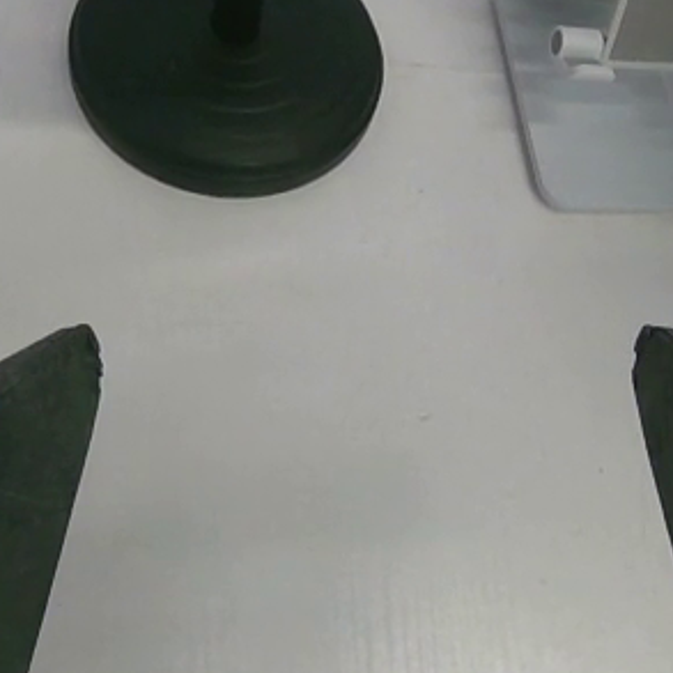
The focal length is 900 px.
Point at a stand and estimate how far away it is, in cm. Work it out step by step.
Pixel: (223, 56)
Edges: (72, 66), (382, 66)
Size in the image = 382 - 72 = 310 px
Actual size ≈ 10.8 cm
Depth = focal length · actual size / size in the image = 900 · 10.8 / 310 = 31.4 cm
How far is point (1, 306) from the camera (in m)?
0.27
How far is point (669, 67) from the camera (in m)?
0.33
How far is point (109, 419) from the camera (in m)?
0.27
